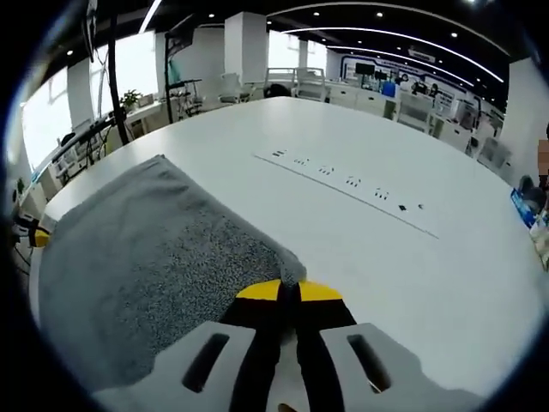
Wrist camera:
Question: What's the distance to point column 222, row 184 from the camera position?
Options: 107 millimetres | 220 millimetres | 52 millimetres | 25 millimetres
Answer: 220 millimetres

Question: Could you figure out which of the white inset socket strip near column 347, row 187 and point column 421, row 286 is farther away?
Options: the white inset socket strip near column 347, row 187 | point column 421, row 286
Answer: the white inset socket strip near column 347, row 187

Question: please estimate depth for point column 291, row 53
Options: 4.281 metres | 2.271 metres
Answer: 4.281 metres

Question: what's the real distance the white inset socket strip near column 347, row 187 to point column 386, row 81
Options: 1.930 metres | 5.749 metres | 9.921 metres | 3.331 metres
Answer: 3.331 metres

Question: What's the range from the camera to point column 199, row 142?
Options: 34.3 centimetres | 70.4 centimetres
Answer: 34.3 centimetres

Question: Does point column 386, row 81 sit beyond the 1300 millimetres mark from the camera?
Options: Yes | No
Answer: Yes

